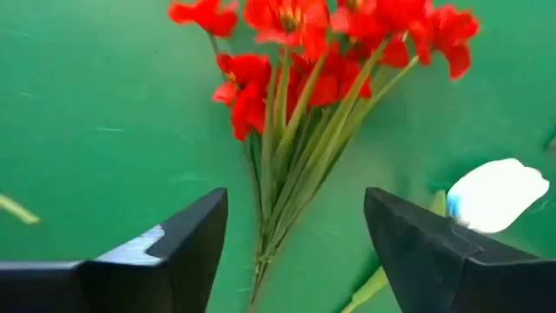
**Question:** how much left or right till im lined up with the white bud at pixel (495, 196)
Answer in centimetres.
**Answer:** Right: 10.8 cm

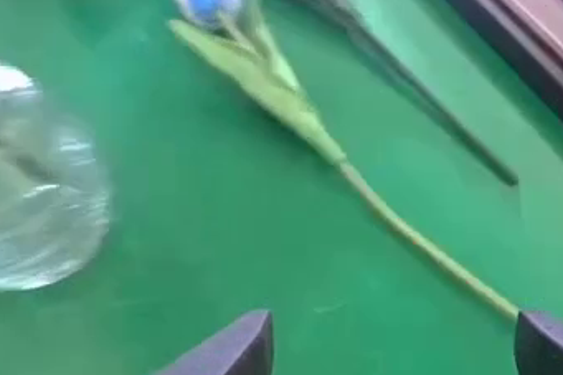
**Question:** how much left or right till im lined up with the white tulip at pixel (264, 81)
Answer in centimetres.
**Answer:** Left: 5.6 cm

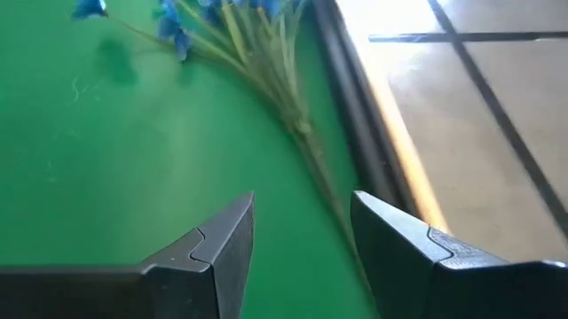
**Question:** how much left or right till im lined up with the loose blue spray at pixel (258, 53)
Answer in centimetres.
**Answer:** Left: 2.7 cm

